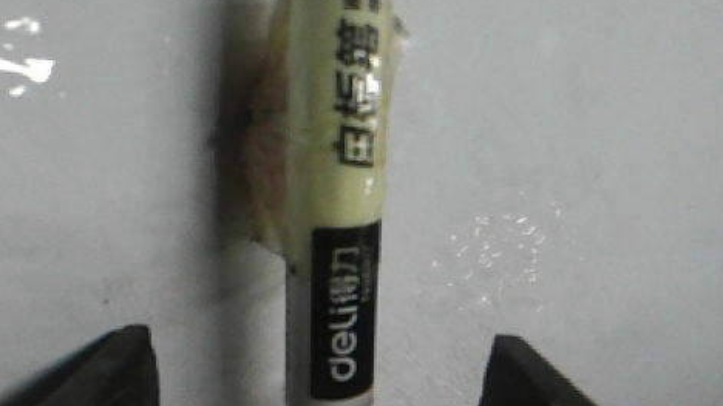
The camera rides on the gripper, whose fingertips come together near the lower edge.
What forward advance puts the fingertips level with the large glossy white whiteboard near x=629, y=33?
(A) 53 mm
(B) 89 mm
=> B
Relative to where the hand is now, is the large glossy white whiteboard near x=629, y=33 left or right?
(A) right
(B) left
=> A
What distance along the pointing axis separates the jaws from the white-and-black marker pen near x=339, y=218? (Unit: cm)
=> 0.7 cm.
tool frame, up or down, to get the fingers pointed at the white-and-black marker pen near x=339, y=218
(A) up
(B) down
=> A
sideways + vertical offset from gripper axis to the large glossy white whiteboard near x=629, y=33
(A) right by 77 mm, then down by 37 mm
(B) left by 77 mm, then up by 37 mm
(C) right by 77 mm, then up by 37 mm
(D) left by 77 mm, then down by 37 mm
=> C
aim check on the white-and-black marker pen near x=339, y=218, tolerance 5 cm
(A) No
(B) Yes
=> B
